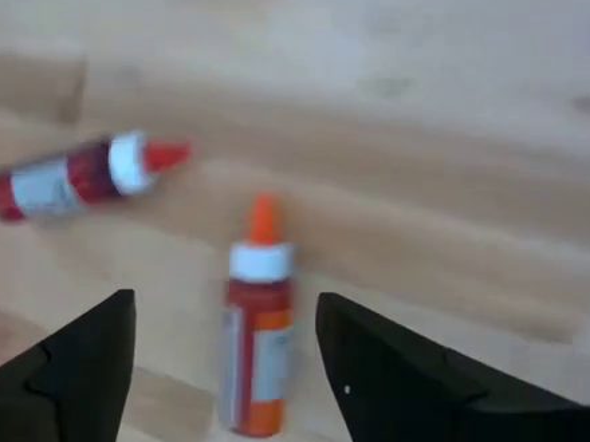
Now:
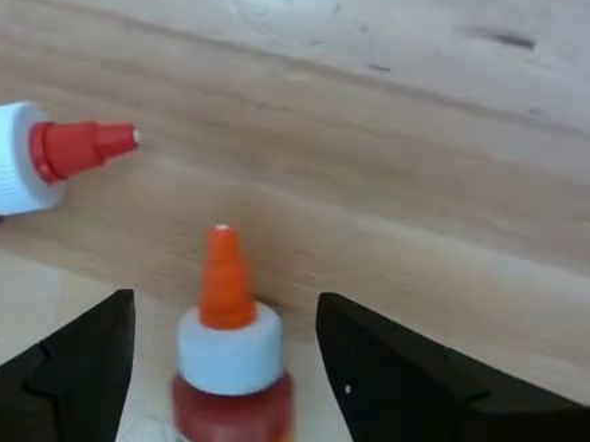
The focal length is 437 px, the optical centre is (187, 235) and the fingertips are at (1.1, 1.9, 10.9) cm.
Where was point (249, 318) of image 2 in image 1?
[276, 241]
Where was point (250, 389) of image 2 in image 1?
[264, 275]
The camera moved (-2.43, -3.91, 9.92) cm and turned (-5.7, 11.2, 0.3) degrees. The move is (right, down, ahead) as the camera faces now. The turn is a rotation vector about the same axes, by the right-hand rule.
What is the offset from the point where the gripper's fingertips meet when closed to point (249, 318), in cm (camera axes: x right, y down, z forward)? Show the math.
Same point in image 1: (276, 241)
Lens distortion: small
Corrected for the turn = (276, 241) rotated by (5.7, -11.2, -0.3) degrees = (189, 197)
Parallax in y = 197 - 318 = -121 px
Pixels from centre = 197 - 235 = -38 px
Depth = (focal length × move down - pixels from centre × move ahead) / parallax = (437 × (-3.91) - (-38) × 9.92) / (-121) = (-1708.67 - (-376.96)) / (-121) = -1331.71 / (-121) = 11.0 cm
Right of the camera = (x - centre x) × depth / focal length = (249 - 187) × 11.0 / 437 = 1.6 cm
Down from the camera = (y - centre y) × depth / focal length = (318 - 235) × 11.0 / 437 = 2.1 cm
From the fingertips = (right, down, depth) - fingertips = (1.6, 2.1, 11.0) - (1.1, 1.9, 10.9) = (0.5, 0.2, 0.1) cm
Would closing now pinch that exact spot? yes
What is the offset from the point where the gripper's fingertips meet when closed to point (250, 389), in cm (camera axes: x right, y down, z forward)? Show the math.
Same point in image 1: (264, 275)
Lens distortion: small
Corrected for the turn = (264, 275) rotated by (5.7, -11.2, -0.3) degrees = (178, 231)
Parallax in y = 231 - 389 = -158 px
Pixels from centre = 231 - 235 = -4 px
Depth = (focal length × move down - pixels from centre × move ahead) / parallax = (437 × (-3.91) - (-4) × 9.92) / (-158) = (-1708.67 - (-39.68)) / (-158) = -1668.99 / (-158) = 10.6 cm
Right of the camera = (x - centre x) × depth / focal length = (250 - 187) × 10.6 / 437 = 1.5 cm
Down from the camera = (y - centre y) × depth / focal length = (389 - 235) × 10.6 / 437 = 3.7 cm
From the fingertips = (right, down, depth) - fingertips = (1.5, 3.7, 10.6) - (1.1, 1.9, 10.9) = (0.4, 1.8, -0.3) cm
Would closing now pinch that exact spot? maybe
